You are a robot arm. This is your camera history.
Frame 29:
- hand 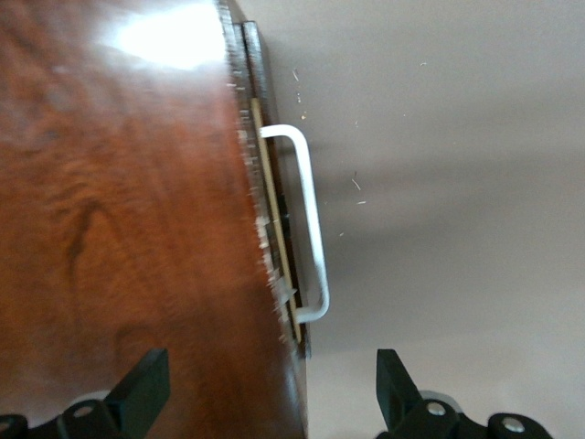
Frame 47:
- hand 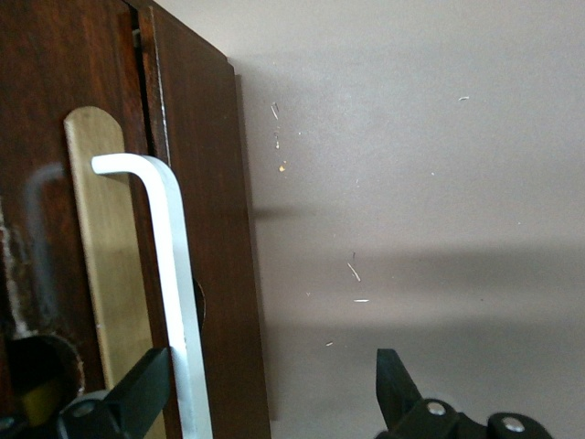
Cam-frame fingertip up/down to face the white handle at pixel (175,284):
Up
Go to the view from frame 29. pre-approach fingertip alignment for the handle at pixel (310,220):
Right by 22 mm, up by 53 mm
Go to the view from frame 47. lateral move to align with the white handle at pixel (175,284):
Left by 37 mm
